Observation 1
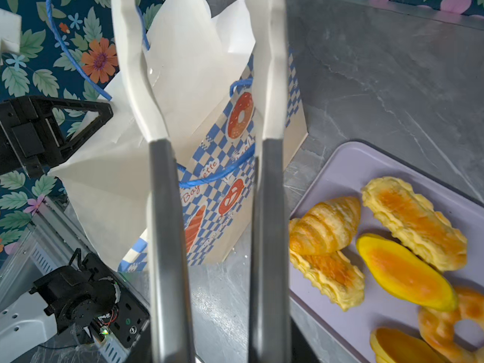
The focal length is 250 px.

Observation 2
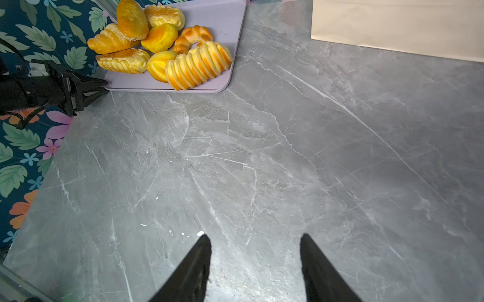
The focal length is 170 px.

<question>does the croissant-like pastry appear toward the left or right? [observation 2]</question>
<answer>left</answer>
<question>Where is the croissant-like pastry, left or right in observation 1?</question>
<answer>right</answer>
